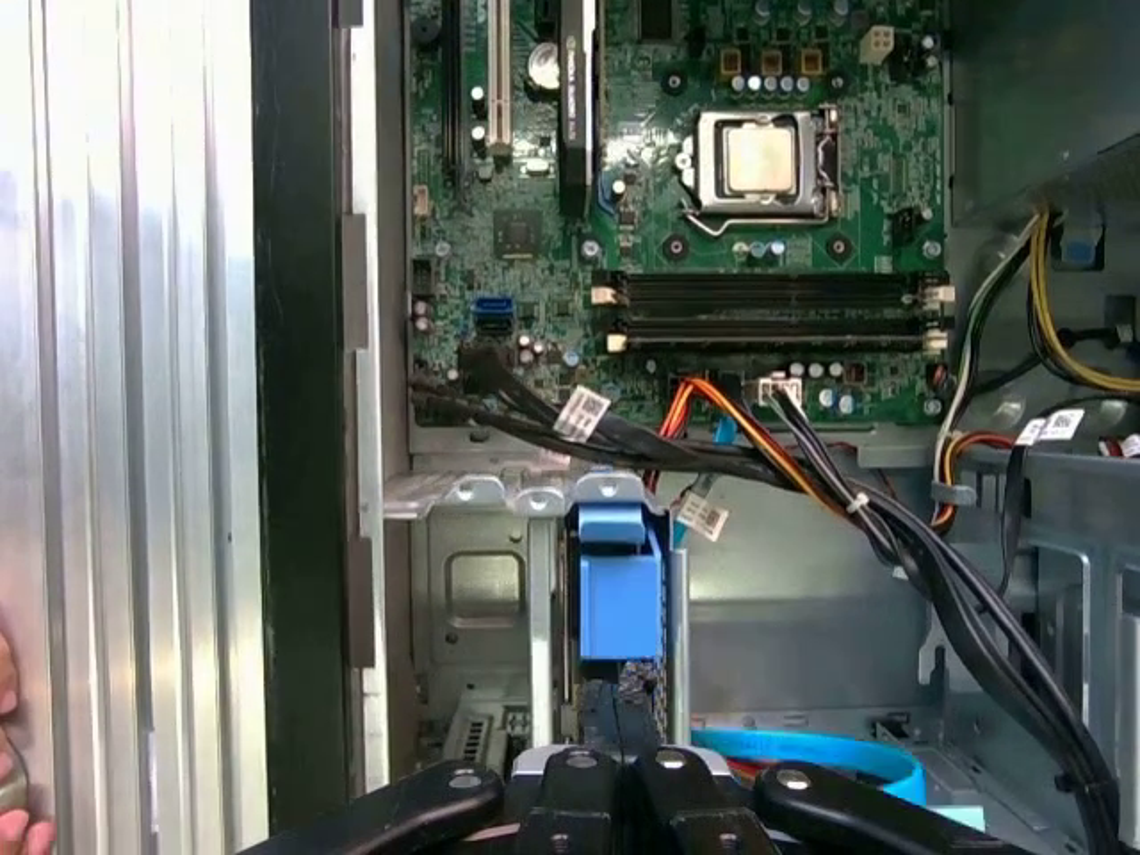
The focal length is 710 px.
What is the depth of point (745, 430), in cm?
27.6
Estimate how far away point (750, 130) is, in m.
0.317
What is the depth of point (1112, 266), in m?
0.338
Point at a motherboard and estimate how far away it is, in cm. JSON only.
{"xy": [667, 191], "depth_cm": 32.0}
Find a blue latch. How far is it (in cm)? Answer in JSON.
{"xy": [624, 565], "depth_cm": 18.2}
